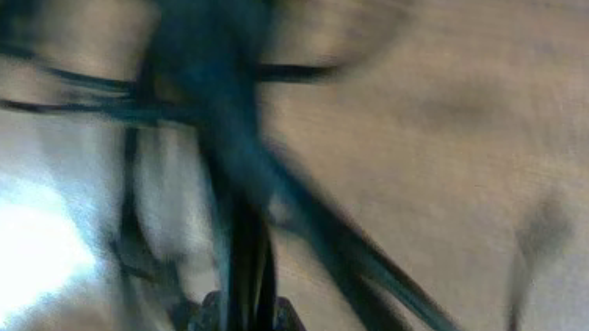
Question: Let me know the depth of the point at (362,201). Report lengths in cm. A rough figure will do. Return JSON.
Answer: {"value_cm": 32}

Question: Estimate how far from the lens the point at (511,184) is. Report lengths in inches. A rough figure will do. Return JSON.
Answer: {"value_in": 11}

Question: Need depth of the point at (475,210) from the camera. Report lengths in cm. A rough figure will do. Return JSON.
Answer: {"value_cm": 29}

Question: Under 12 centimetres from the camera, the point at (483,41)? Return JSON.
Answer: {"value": false}

